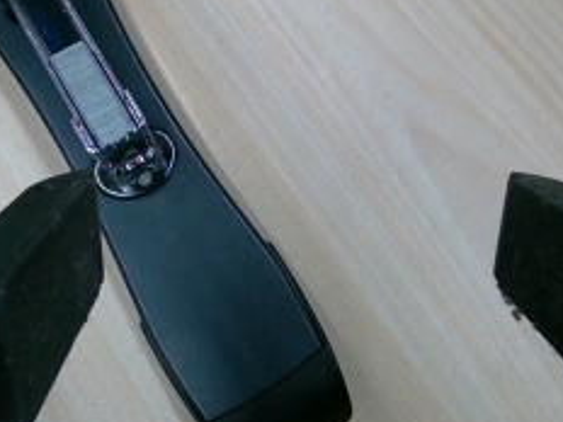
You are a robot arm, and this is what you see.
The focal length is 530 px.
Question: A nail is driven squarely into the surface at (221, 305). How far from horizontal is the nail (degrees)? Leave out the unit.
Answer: 89

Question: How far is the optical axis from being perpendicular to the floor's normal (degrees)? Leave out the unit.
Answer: 79

